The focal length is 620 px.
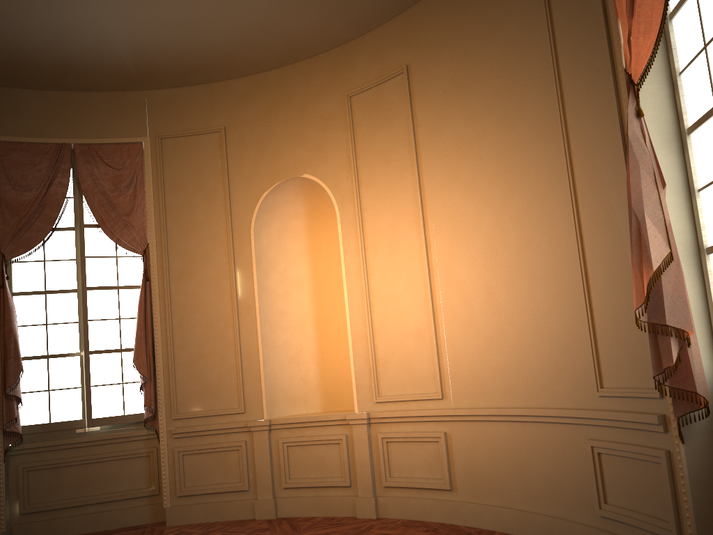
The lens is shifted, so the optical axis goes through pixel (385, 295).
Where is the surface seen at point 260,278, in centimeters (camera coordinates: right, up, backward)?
(-121, 16, -598)

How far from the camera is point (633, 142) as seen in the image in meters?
3.11

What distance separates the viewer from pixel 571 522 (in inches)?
154

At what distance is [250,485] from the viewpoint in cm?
574

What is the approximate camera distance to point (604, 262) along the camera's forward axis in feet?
11.7

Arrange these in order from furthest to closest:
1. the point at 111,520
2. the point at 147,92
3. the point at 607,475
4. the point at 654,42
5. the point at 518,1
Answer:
the point at 147,92 > the point at 111,520 > the point at 518,1 > the point at 607,475 > the point at 654,42

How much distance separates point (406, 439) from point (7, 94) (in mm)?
4958

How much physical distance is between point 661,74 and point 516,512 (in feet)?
9.68

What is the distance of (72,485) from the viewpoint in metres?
5.81

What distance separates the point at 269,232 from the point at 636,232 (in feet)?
13.0

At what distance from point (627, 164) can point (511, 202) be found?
4.28 feet

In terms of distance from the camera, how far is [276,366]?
19.7 ft

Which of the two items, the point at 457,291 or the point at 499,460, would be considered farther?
the point at 457,291

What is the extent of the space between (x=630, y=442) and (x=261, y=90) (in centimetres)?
466

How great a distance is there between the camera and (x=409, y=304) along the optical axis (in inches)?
205

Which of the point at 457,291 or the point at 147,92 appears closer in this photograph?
the point at 457,291

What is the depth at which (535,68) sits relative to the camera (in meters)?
4.10

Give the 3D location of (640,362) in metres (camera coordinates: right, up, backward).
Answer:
(1.37, -0.36, -3.31)

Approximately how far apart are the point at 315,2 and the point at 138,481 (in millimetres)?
4657

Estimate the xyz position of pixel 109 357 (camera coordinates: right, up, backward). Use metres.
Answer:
(-2.67, -0.59, -5.98)

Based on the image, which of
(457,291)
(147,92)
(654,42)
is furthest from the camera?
(147,92)

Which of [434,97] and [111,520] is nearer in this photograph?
[434,97]

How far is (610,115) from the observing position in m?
3.42
